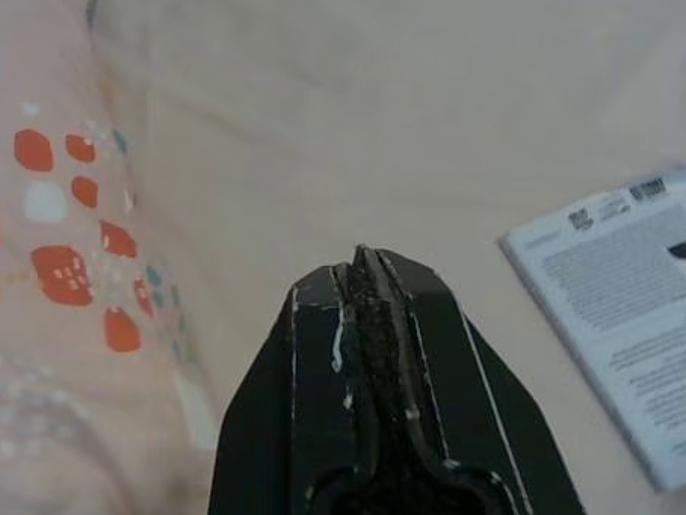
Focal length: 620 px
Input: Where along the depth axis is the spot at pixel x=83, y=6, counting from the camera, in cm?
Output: about 57.1 centimeters
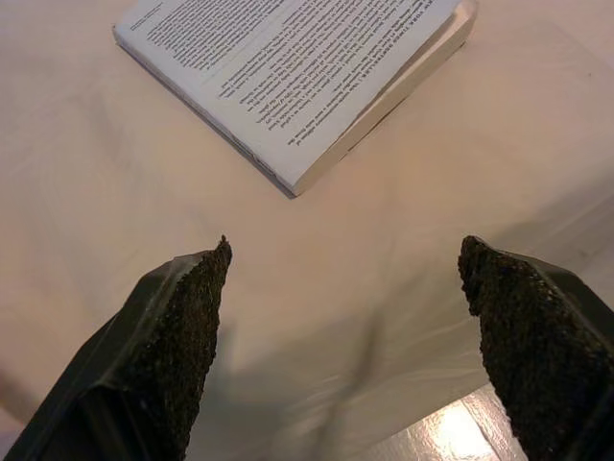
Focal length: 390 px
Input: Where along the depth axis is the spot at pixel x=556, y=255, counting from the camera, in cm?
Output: about 17.2 centimeters
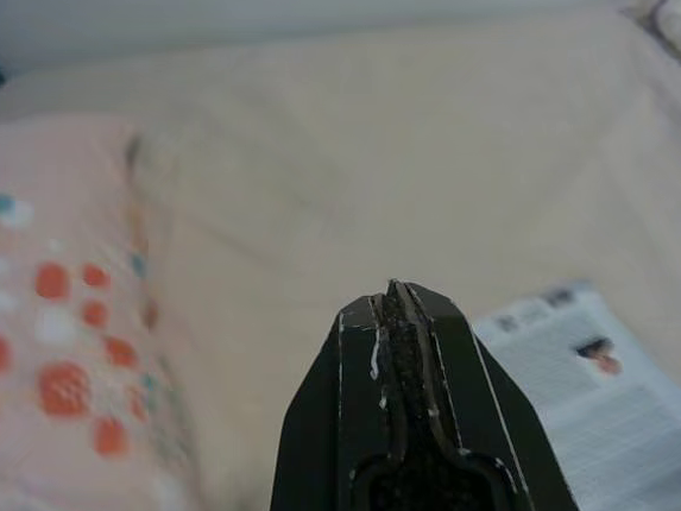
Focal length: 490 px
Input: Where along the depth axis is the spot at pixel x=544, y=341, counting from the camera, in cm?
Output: about 42.4 centimeters
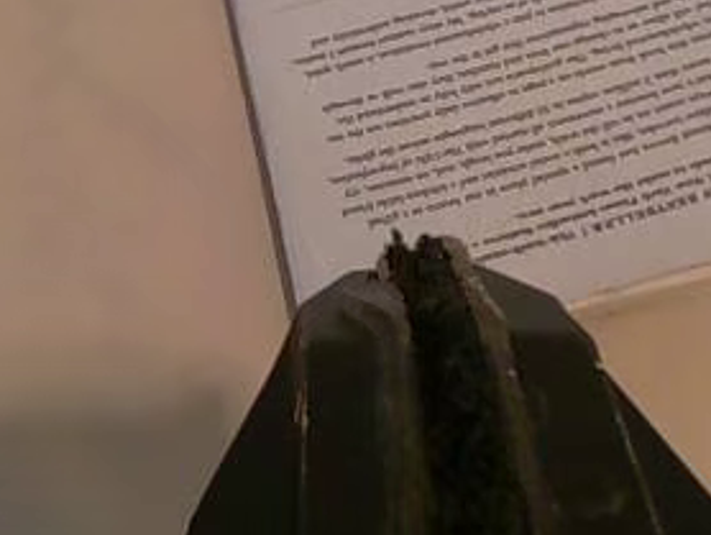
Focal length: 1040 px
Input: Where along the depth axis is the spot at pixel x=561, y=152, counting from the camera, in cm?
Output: about 23.9 centimeters
